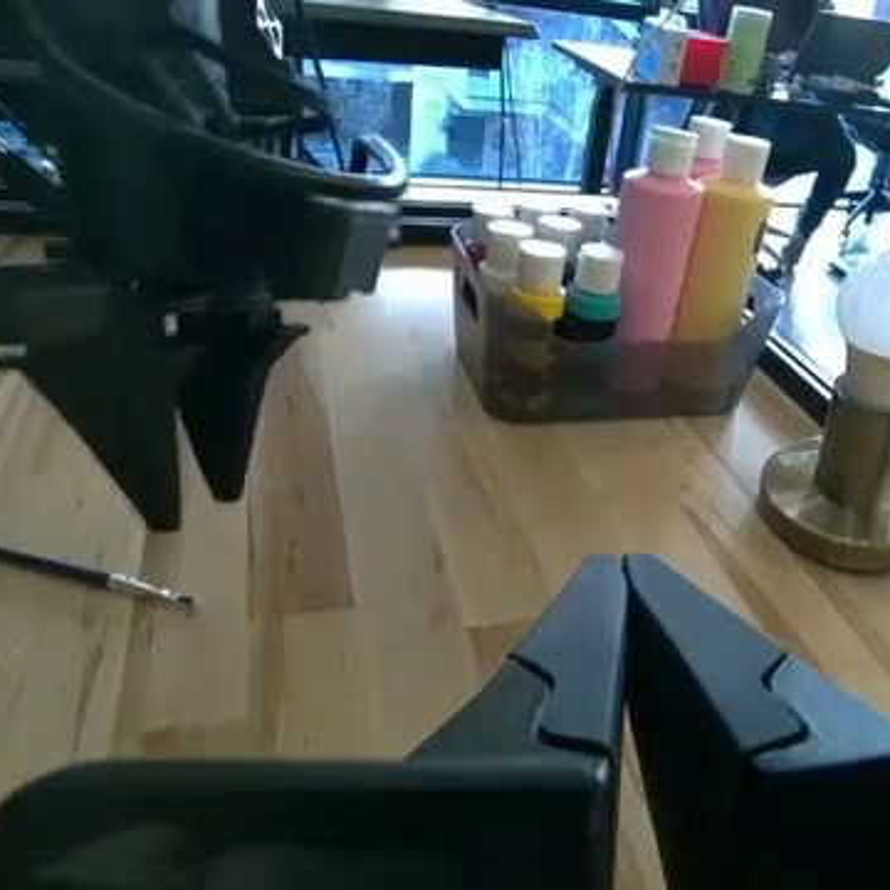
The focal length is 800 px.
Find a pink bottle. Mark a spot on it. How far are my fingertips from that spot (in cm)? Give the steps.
Where the fingertips would meet: pixel (634, 580), depth ≈ 10.9 cm
Pink bottle: pixel (658, 196), depth ≈ 46.5 cm
Forward = object depth − fingertip depth = 46.5 − 10.9 = 35.6 cm
Right of the fingertips ≈ 4.9 cm
Down from the fingertips ≈ -16.2 cm
Distance = √(forward² + right² + down²) = √(35.6² + 4.9² + (-16.2)²) = 39.4 cm
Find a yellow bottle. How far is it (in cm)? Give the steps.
Position in the image: (735, 206)
Edge pixels: (705, 339), (752, 136)
Size in the image = √((752 − 705)² + (339 − 136)²) = 208 px
Actual size ≈ 12.4 cm
Depth = focal length × actual size / size in the image = 800 × 12.4 / 208 = 47.7 cm
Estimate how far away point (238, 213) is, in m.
0.26
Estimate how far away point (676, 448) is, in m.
0.49
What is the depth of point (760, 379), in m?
0.59
